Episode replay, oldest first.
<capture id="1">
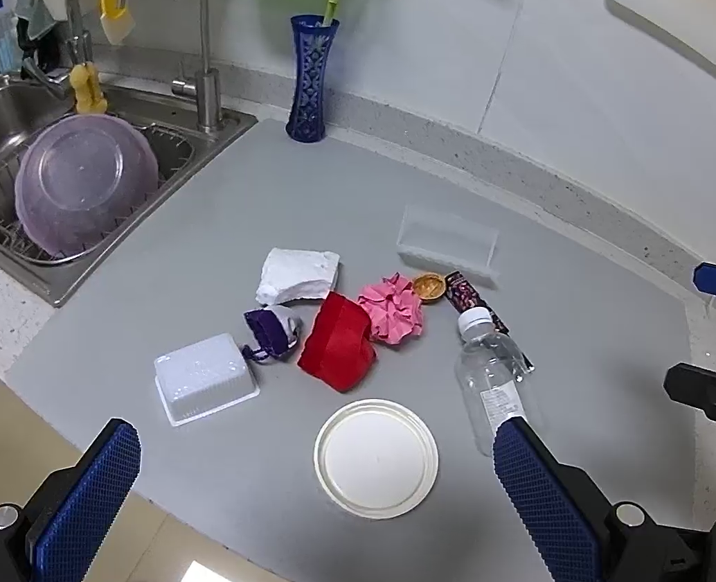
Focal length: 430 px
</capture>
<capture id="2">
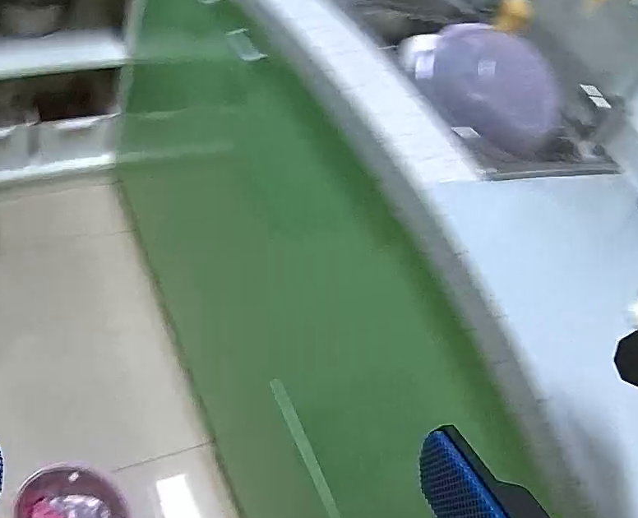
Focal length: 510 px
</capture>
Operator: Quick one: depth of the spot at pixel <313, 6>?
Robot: approximately 56.3 cm
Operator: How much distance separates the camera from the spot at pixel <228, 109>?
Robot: approximately 68.1 cm
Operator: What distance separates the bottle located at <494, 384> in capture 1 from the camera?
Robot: approximately 37.9 cm
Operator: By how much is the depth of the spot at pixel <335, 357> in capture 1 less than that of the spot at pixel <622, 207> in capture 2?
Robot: 28.4 cm
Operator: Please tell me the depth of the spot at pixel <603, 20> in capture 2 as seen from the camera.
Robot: approximately 69.3 cm
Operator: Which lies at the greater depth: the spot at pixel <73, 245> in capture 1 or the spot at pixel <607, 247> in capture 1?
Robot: the spot at pixel <607, 247> in capture 1
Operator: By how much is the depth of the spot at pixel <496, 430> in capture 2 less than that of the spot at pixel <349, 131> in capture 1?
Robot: 22.7 cm
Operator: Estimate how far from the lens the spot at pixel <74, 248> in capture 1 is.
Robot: approximately 42.6 cm
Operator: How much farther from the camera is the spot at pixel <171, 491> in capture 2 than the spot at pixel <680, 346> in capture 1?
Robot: 47.4 cm
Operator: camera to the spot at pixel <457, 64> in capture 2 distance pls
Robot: approximately 56.0 cm
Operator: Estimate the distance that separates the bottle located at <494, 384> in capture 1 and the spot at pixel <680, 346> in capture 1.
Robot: approximately 32.7 cm
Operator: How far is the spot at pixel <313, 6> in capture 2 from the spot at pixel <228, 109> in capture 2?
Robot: approximately 19.9 cm
